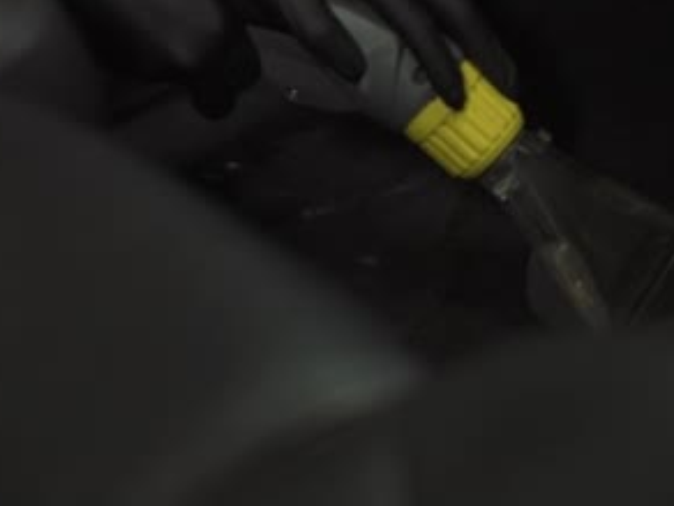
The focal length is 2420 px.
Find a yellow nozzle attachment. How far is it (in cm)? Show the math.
Location: (469, 128)
Edge pixels: (425, 151), (513, 102)
Apparent size = √((513 − 425)² + (151 − 102)²) = 101 px
Physical size ≈ 4.5 cm
Distance = focal length × physical size / apparent size = 2420 × 4.5 / 101 = 107.8 cm
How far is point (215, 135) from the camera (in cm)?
136.5
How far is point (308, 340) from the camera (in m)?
0.821
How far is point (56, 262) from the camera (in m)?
0.854
